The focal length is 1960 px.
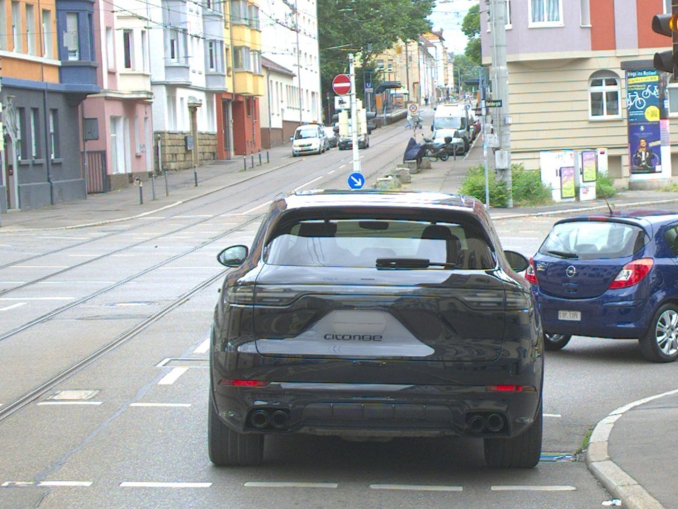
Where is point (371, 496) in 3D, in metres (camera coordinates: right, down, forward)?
(0.18, 1.33, 10.86)

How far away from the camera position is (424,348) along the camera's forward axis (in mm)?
10500

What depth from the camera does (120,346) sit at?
66.9 feet

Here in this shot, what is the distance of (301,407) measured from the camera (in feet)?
34.6

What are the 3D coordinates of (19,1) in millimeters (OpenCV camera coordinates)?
(-10653, -8335, 65520)

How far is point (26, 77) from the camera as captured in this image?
64843 mm

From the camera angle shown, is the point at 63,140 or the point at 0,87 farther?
the point at 63,140

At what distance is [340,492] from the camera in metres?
10.9

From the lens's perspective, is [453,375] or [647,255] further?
[647,255]

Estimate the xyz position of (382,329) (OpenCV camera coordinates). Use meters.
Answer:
(0.23, 0.40, 10.56)

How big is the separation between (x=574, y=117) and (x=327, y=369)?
191ft

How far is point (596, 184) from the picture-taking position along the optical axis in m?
57.4

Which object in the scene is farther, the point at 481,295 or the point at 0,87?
the point at 0,87

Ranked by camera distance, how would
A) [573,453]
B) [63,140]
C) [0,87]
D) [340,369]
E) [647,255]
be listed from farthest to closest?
[63,140], [0,87], [647,255], [573,453], [340,369]

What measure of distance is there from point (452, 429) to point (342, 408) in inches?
24.1

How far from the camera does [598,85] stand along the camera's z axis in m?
67.6

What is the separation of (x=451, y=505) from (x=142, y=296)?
55.7ft

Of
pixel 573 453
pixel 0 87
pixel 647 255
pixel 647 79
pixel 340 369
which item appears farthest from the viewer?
pixel 647 79

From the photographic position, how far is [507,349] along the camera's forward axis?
10543 mm

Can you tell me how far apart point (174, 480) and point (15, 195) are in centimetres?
5292

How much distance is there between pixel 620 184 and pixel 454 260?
48.4 m

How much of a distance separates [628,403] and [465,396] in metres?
5.73

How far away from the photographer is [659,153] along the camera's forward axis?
63.4 meters
